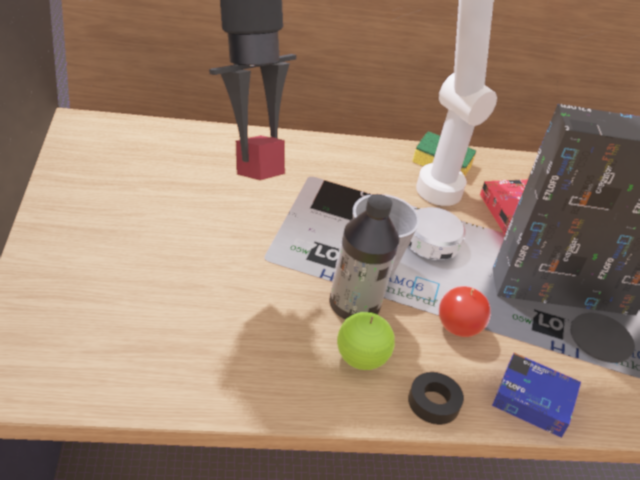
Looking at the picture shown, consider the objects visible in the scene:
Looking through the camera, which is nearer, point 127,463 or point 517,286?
point 517,286

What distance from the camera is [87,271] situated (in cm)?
101.4

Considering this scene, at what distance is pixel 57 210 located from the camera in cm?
109.3

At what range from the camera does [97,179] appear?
1.156 metres

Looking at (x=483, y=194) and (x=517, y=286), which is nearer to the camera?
(x=517, y=286)

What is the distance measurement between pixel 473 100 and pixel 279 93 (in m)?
0.319

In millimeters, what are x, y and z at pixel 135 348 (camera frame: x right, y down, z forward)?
(-219, 129, 931)

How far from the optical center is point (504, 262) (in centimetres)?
107.5

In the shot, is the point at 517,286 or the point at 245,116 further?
the point at 517,286

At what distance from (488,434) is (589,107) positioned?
865 millimetres

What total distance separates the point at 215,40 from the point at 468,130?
51.9 centimetres

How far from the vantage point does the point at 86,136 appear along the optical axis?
1.232 m

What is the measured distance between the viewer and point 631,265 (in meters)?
1.038

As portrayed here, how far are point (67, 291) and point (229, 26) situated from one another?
1.281 ft

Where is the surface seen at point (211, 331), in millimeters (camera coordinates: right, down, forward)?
(-134, 113, 968)

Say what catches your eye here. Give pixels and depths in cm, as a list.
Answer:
- block (261, 158): 91.0 cm

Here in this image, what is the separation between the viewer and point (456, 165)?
3.918 ft

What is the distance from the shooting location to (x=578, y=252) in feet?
3.374
